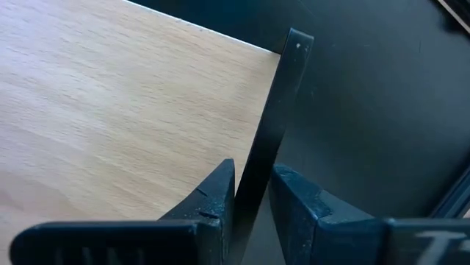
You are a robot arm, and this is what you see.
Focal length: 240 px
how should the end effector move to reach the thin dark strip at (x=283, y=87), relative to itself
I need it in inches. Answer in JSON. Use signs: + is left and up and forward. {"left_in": -0.3, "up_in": 1.6, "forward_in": -0.1}
